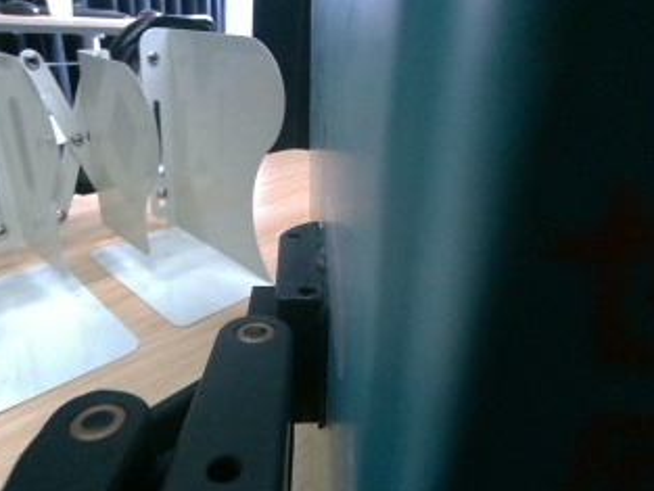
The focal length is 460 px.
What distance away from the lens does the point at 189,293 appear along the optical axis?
0.326 meters

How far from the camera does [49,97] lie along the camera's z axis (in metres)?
0.305

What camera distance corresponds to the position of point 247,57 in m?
0.301

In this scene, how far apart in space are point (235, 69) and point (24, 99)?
0.132 metres

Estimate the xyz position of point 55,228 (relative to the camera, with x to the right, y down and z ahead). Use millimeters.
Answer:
(-170, -10, 273)

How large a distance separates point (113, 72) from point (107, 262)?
150 millimetres

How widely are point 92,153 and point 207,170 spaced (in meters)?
0.088

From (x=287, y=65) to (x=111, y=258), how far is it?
1.294 meters

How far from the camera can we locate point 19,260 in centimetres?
34.1

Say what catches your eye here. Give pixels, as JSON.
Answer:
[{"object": "book", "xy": [504, 247]}]

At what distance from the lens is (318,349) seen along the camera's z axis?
0.094 metres

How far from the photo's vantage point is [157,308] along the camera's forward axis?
0.307 metres

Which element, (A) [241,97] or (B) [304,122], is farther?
(B) [304,122]

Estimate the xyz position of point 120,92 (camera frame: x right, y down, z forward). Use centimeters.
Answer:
(-13.3, -9.8, 28.3)

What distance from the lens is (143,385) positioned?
9.59 inches

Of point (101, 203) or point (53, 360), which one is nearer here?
point (53, 360)

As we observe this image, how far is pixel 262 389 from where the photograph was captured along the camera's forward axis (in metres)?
0.067

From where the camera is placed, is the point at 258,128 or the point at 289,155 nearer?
the point at 258,128
